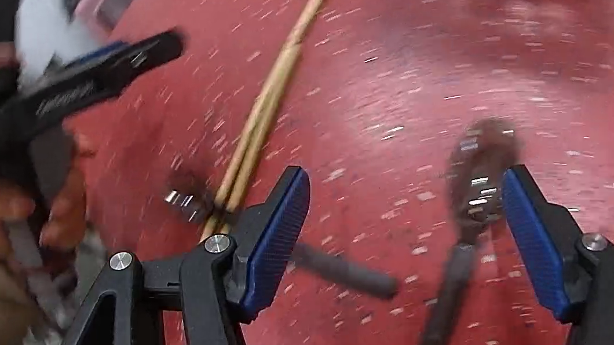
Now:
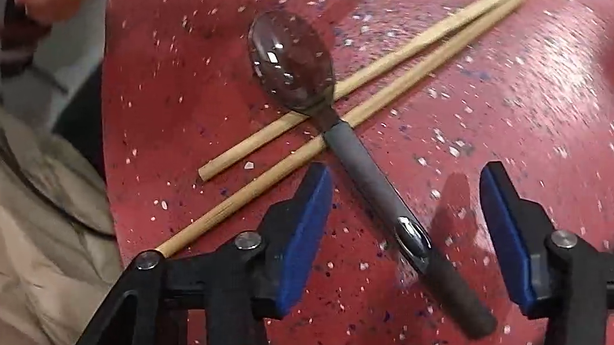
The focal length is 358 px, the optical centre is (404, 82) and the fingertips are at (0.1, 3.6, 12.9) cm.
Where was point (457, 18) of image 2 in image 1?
[263, 99]
